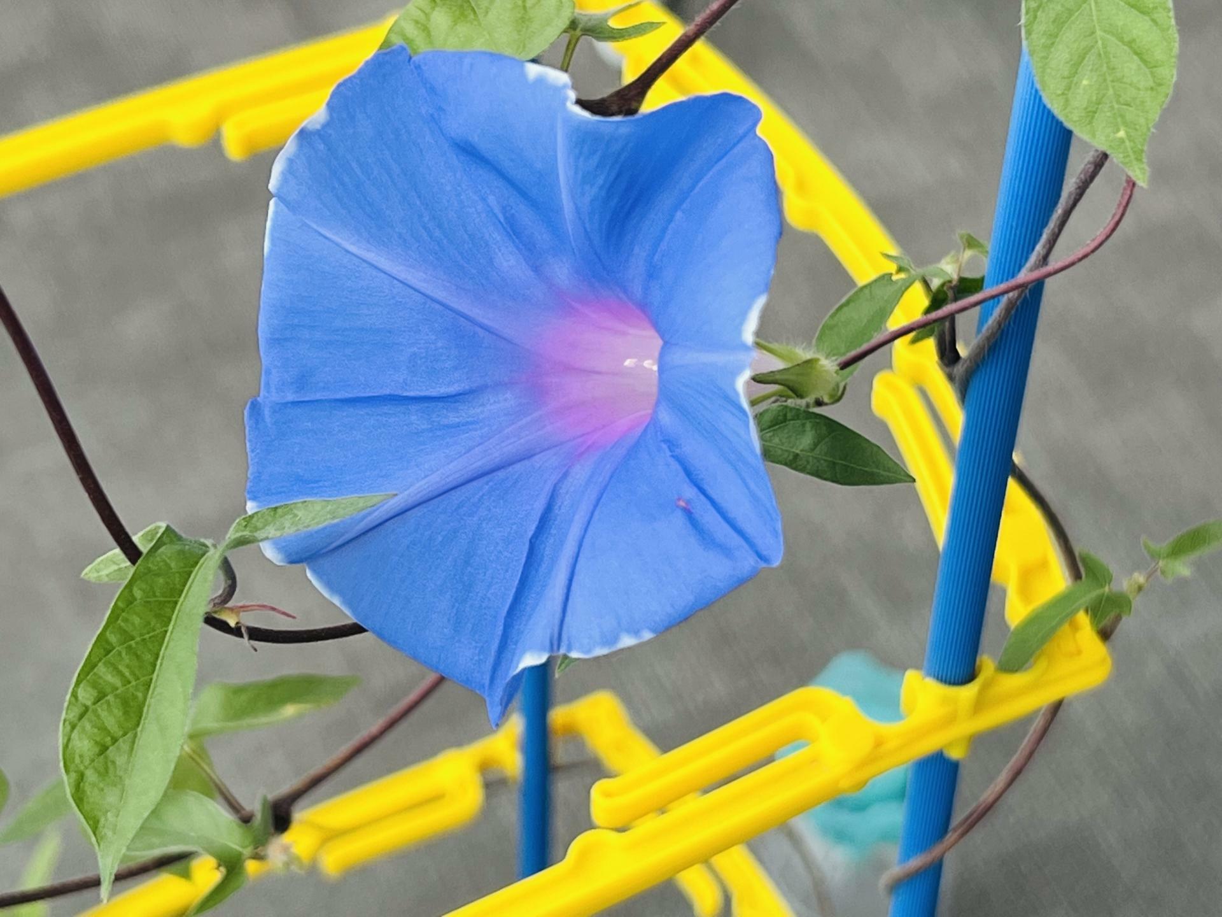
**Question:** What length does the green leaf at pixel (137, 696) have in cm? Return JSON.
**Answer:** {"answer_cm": 4.9}

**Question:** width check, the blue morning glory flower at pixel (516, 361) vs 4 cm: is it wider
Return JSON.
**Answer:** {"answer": true}

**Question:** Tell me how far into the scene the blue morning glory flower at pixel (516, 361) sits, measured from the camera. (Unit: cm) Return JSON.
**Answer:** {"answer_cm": 34.5}

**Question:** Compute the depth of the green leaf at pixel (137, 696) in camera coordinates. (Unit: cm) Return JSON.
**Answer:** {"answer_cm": 30.9}

